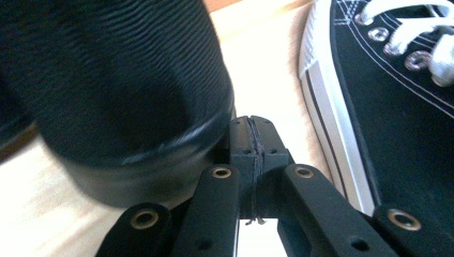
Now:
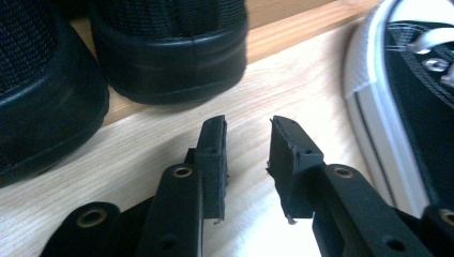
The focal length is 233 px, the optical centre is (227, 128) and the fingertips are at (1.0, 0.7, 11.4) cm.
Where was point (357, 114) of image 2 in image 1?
[309, 92]
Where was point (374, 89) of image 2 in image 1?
[320, 65]
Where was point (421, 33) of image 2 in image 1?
[366, 3]
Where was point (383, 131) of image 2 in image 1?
[330, 109]
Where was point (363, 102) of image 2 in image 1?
[312, 79]
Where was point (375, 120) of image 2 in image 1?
[323, 97]
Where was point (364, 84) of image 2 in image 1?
[312, 61]
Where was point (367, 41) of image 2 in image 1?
[316, 17]
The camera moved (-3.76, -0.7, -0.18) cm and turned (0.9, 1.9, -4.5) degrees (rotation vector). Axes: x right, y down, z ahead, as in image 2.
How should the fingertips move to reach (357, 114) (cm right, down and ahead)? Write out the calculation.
In image 1: (309, 92)
Lens distortion: small
Without the rotation = (309, 92) rotated by (-0.9, -1.9, 4.5) degrees = (303, 102)
Shift in x = 303 - 357 = -54 px
Pixels from centre = 303 - 227 = 76 px
Depth = (focal length * move right - pixels from centre * move ahead) / shift = (233 * (-3.76) - 76 * (-0.18)) / (-54) = (-876.08 - (-13.68)) / (-54) = -862.4 / (-54) = 16.0 cm
Right of the camera = (x - centre x) * depth / focal length = (357 - 227) * 16.0 / 233 = 8.9 cm
Down from the camera = (y - centre y) * depth / focal length = (114 - 128) * 16.0 / 233 = -1.0 cm
From the fingertips = (right, down, depth) - fingertips = (8.9, -1.0, 16.0) - (1.0, 0.7, 11.4) = (7.9, -1.7, 4.6) cm
Between the fingers? no
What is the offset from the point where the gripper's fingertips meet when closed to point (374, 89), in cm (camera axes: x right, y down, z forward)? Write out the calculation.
In image 1: (320, 65)
Lens distortion: small
Without the rotation = (320, 65) rotated by (-0.9, -1.9, 4.5) degrees = (315, 77)
Shift in x = 315 - 374 = -59 px
Pixels from centre = 315 - 227 = 88 px
Depth = (focal length * move right - pixels from centre * move ahead) / shift = (233 * (-3.76) - 88 * (-0.18)) / (-59) = (-876.08 - (-15.84)) / (-59) = -860.24 / (-59) = 14.6 cm
Right of the camera = (x - centre x) * depth / focal length = (374 - 227) * 14.6 / 233 = 9.2 cm
Down from the camera = (y - centre y) * depth / focal length = (89 - 128) * 14.6 / 233 = -2.4 cm
From the fingertips = (right, down, depth) - fingertips = (9.2, -2.4, 14.6) - (1.0, 0.7, 11.4) = (8.2, -3.1, 3.2) cm
Between the fingers? no
